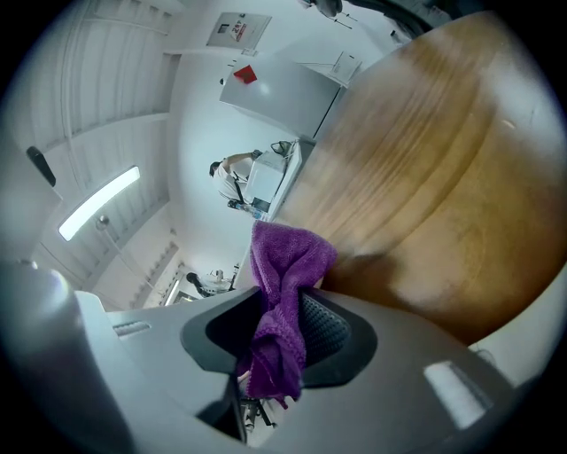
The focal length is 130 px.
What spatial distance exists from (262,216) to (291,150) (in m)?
0.87

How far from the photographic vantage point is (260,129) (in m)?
1.49

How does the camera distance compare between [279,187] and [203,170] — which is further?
[203,170]

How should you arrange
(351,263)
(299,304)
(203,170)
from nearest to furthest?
(299,304) → (351,263) → (203,170)

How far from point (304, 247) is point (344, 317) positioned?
2.34 inches

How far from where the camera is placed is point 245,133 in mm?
1549

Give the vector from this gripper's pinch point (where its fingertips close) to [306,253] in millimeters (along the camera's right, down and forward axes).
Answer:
(27, -30, 0)

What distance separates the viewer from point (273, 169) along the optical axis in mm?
995

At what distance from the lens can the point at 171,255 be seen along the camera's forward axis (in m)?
3.29

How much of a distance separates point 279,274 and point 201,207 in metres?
2.89

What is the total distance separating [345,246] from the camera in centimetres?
14.3

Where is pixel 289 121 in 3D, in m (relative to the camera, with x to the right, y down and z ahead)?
(0.054, -0.830, 0.924)

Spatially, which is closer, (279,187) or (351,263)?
(351,263)

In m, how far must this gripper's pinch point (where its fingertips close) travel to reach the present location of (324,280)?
0.08

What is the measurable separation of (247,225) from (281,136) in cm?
172.4

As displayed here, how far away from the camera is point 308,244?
108 millimetres

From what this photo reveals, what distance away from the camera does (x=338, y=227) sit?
6.64 inches

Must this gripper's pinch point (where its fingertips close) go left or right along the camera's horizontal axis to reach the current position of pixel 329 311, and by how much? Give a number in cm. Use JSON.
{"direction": "right", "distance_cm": 3.3}

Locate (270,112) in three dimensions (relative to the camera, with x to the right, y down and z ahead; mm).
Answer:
(-95, -901, 883)

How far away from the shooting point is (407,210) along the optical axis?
83mm

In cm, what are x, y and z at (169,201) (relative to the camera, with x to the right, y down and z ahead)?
(-254.0, -51.7, 246.5)

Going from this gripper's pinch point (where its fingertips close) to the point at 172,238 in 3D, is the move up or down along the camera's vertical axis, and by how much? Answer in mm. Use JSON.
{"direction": "down", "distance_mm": 373}

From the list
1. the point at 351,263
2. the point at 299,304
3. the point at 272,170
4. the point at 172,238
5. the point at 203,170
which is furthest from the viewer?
the point at 172,238

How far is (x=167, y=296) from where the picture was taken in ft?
11.13

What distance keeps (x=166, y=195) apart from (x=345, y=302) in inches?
138.45

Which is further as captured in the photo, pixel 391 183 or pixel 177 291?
pixel 177 291

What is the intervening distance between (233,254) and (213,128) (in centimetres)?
276.0
